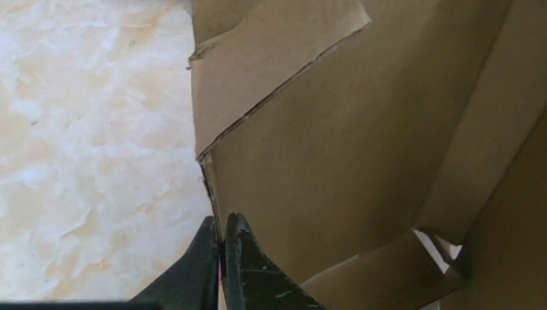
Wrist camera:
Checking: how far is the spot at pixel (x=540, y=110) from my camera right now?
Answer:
approximately 19.0 cm
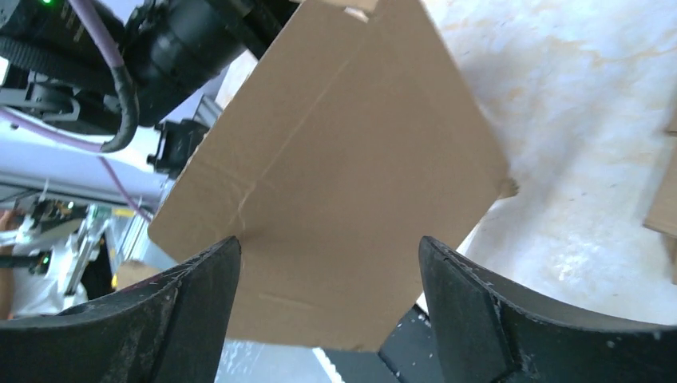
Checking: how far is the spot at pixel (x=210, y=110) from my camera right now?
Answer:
approximately 73.6 cm
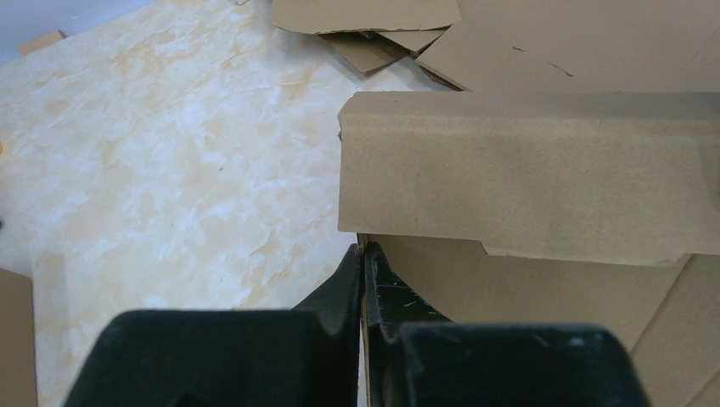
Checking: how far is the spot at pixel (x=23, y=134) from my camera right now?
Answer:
approximately 38.0 cm
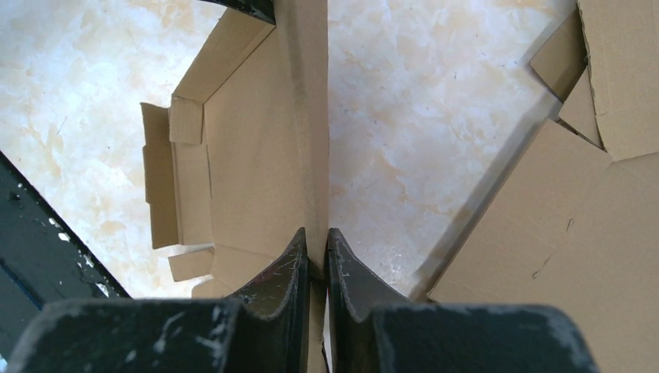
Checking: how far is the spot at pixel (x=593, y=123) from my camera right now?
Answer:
approximately 27.3 cm
